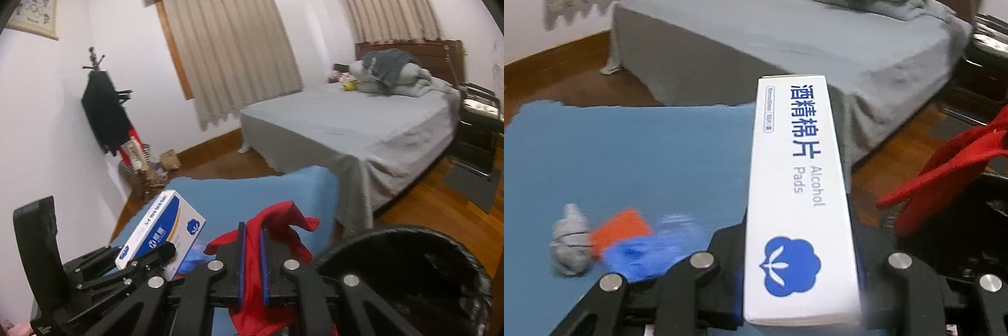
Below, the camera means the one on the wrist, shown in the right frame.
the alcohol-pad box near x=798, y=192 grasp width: 29 millimetres
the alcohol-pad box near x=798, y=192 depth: 87 millimetres
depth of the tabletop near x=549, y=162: 331 millimetres
